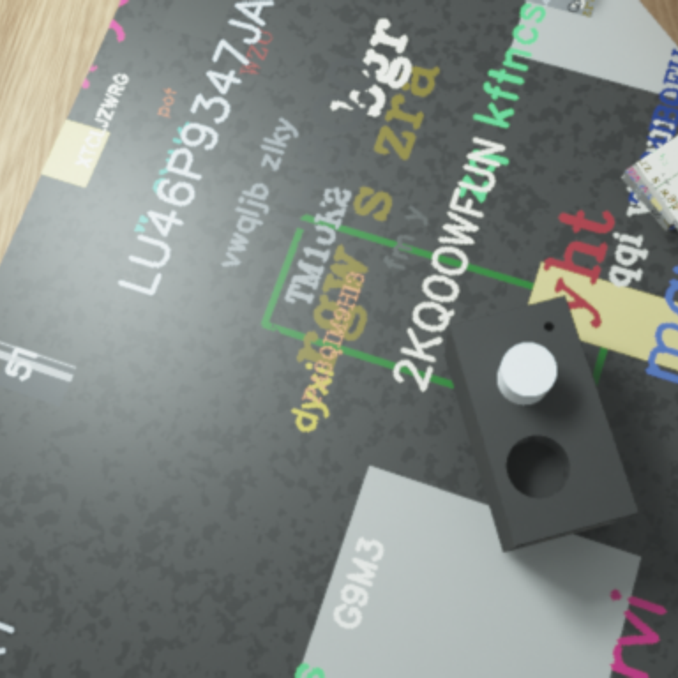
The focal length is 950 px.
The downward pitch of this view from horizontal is 74 degrees.
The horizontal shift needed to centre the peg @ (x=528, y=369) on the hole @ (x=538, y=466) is 4 cm.
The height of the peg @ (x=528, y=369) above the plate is 2 cm.
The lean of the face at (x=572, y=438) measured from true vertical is 89 degrees.
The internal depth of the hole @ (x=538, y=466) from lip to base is 2 cm.
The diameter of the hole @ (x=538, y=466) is 3 cm.
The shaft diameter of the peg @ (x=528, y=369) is 2 cm.
